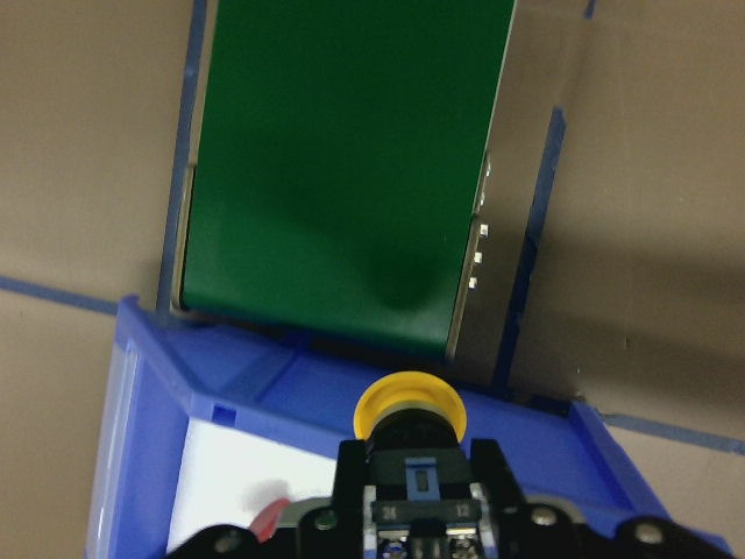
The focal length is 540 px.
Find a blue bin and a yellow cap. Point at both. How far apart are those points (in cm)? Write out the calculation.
Blue bin: pixel (224, 375), depth: about 27.9 cm
Yellow cap: pixel (408, 389), depth: about 18.2 cm
Gap in the image plane: about 9.0 cm
Depth gap = 27.9 - 18.2 = 9.7 cm
Total distance = sqrt(gap in the image plane^2 + depth gap^2) = sqrt(9.0^2 + 9.7^2) = 13.2 cm
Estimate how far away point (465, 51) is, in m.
0.262
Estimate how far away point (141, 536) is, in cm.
34.0
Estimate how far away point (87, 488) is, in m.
0.408
